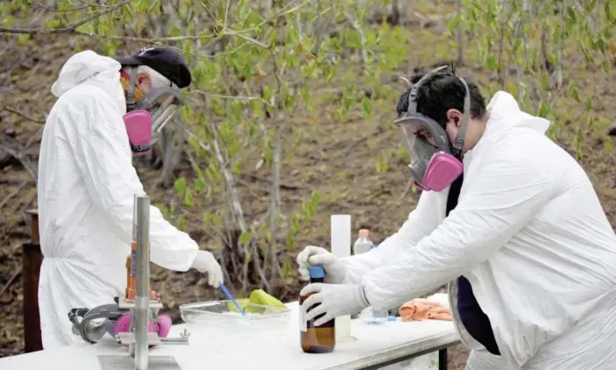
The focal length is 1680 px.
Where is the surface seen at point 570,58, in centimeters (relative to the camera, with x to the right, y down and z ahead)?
(243, -117, 1557)

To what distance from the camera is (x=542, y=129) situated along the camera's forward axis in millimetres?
4711

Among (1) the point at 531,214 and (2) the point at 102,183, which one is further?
(2) the point at 102,183

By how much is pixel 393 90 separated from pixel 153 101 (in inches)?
322

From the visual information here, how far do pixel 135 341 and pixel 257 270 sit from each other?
685 cm

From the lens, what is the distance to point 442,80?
182 inches

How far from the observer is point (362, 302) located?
14.7 feet

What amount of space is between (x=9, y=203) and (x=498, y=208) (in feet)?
30.2

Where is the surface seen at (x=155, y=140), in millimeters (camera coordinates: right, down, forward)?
(-511, -148, 5645)

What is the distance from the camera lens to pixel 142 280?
150 inches

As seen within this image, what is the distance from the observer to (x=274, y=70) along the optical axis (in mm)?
9633

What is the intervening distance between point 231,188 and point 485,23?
198 cm

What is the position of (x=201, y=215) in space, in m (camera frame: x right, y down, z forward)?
(-0.82, 0.23, 12.89)

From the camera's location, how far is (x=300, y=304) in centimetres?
466

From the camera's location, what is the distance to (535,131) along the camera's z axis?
458 cm

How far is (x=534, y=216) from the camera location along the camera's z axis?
14.2 ft

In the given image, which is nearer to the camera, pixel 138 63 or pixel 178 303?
pixel 138 63

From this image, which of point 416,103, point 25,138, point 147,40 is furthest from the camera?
point 25,138

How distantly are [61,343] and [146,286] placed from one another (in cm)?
150

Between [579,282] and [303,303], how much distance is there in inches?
29.5

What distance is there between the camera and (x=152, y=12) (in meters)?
9.50

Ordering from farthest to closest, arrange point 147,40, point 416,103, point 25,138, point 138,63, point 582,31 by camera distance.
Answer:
point 25,138, point 582,31, point 147,40, point 138,63, point 416,103

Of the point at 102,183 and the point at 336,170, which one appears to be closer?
the point at 102,183
